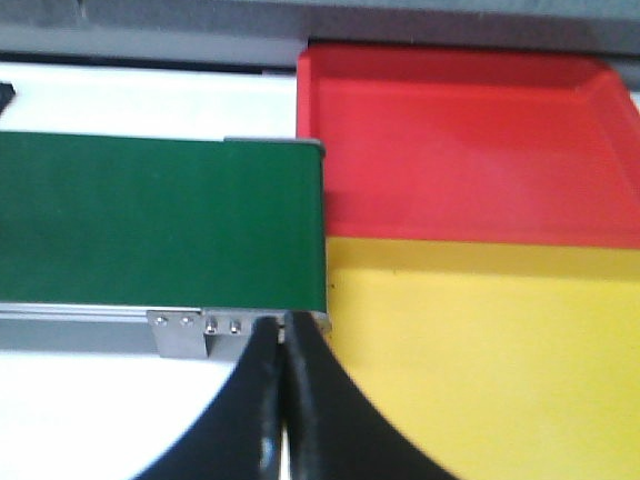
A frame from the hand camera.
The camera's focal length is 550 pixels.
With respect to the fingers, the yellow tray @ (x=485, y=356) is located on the right.
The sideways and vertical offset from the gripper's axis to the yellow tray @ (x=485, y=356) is 6 inches right and 7 inches down.
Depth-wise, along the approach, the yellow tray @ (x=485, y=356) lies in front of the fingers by 9 inches.
